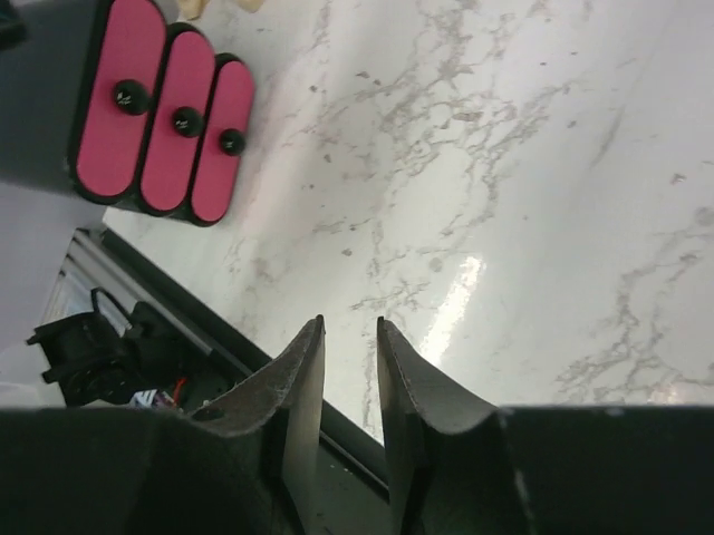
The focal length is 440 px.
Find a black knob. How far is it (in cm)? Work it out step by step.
Pixel: (132, 99)
Opposite edges: (120, 108), (143, 86)
Apparent size = sqrt((143 - 120)^2 + (108 - 86)^2) = 32 px
True size ≈ 2.8 cm
Depth = focal length * true size / apparent size = 440 * 2.8 / 32 = 38.5 cm
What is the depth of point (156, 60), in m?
0.40
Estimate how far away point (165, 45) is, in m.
0.41
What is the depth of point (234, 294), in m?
0.51
